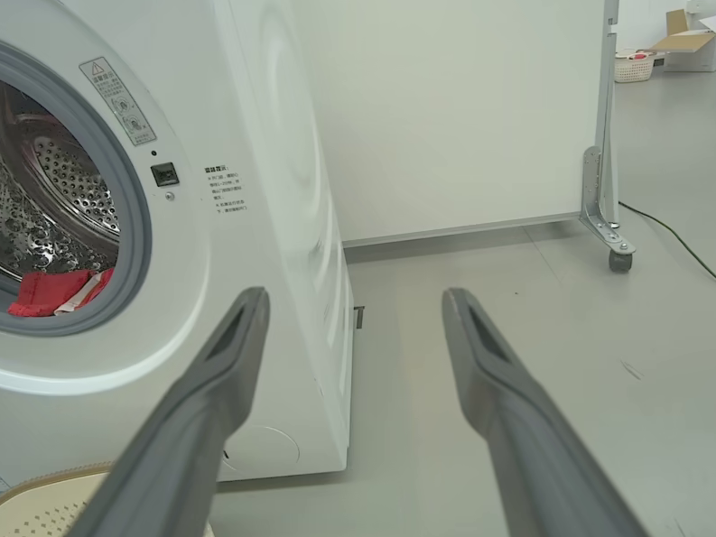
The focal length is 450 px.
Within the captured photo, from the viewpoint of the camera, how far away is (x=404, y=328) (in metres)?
0.85

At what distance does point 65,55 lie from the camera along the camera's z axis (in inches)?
13.15

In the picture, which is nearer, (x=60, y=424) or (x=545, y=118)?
(x=60, y=424)

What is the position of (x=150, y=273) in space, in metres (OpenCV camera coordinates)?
(-0.208, 0.004, 0.438)

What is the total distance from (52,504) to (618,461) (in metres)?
0.67

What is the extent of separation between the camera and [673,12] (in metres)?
2.27

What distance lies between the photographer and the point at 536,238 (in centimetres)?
106.1

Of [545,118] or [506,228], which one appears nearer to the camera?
[545,118]

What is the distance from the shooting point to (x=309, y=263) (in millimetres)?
512

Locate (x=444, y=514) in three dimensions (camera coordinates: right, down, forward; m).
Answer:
(0.099, 0.285, 0.527)

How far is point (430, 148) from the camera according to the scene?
92.4 cm

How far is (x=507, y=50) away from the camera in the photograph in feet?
2.71

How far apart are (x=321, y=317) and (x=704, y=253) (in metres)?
0.81

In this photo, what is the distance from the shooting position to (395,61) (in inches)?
32.87

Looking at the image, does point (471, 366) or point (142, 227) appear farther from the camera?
point (142, 227)

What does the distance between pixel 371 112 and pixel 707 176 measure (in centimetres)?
94.6

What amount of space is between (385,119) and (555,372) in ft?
1.82
